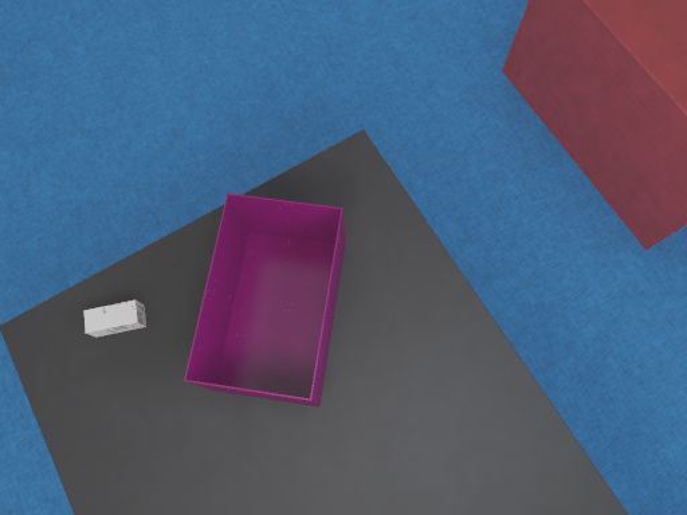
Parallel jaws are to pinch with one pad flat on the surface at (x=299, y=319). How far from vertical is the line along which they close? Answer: Around 0 deg
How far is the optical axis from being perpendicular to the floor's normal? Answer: Around 72 deg
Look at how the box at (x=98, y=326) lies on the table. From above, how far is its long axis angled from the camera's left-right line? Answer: Around 12 deg
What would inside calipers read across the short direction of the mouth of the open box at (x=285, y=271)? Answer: Around 20 cm
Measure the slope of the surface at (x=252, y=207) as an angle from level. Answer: Around 90 deg
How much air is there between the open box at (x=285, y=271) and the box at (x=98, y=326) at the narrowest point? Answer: Around 16 cm
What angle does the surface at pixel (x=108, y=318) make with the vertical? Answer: Around 90 deg
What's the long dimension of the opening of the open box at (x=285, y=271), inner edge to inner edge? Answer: Around 32 cm
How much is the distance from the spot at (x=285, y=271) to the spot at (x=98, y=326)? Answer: Around 37 cm
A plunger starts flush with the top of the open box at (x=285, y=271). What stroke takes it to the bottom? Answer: Around 19 cm
